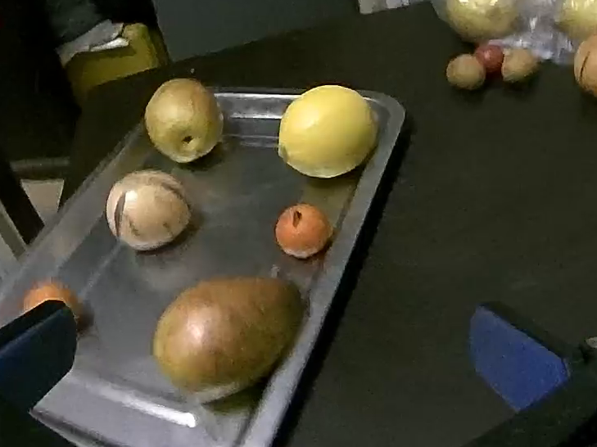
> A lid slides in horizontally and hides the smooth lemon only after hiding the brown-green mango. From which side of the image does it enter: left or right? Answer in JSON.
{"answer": "left"}
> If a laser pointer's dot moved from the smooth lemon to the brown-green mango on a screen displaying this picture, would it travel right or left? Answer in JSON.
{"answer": "left"}
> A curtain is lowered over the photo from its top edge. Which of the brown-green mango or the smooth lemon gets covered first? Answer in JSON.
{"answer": "the smooth lemon"}
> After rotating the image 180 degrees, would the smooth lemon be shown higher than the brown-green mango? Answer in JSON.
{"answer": "no"}
